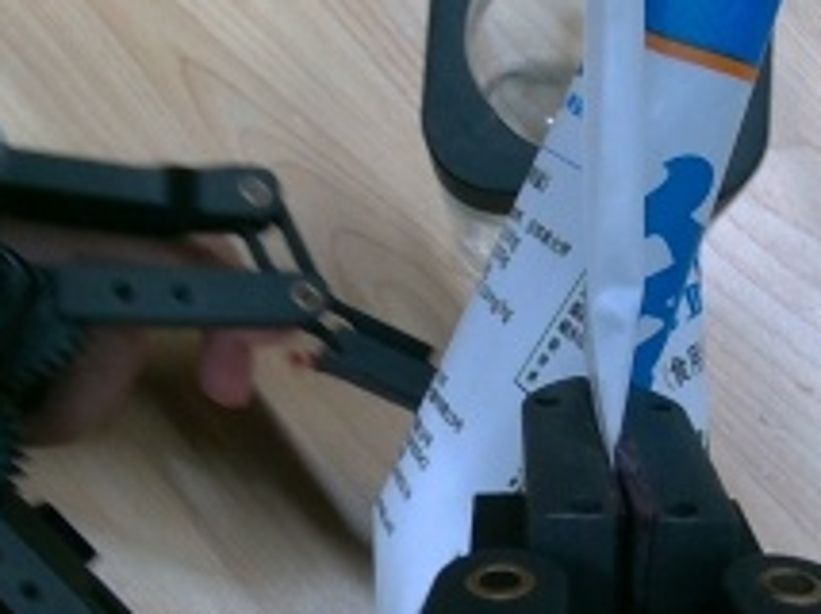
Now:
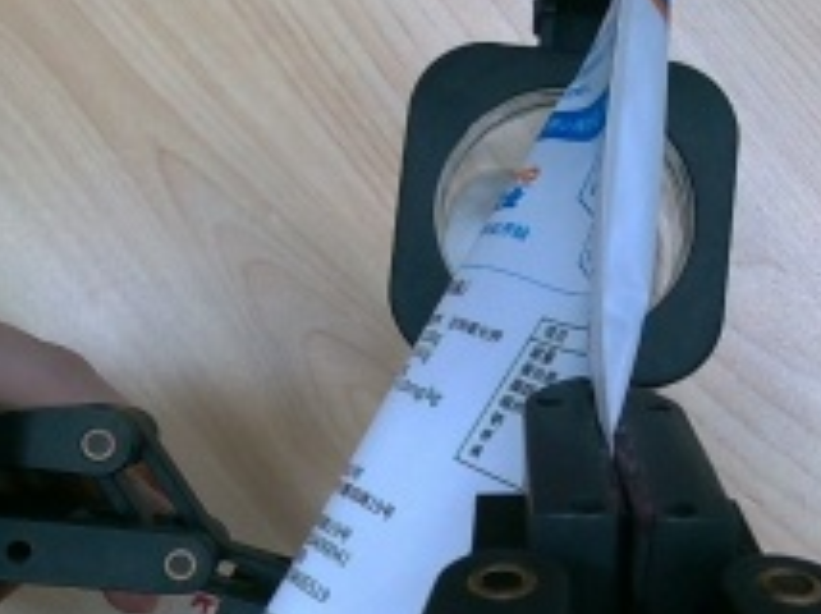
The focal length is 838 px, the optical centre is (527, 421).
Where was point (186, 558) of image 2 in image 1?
moved
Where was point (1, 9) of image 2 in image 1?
out of view
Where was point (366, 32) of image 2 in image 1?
out of view
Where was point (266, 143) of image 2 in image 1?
[289, 46]
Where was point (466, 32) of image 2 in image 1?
out of view
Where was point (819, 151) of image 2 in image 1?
out of view
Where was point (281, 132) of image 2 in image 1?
[304, 34]
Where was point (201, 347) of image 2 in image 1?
hidden
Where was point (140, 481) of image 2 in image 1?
moved
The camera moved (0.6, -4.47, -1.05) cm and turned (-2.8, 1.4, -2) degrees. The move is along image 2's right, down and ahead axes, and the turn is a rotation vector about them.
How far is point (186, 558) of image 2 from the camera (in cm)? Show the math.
Match in image 1: it moved, so can't triangulate
Estimated depth ≈ 14.2 cm
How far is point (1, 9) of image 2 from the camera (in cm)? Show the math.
Match in image 1: out of view, so can't triangulate
Estimated depth ≈ 26.4 cm
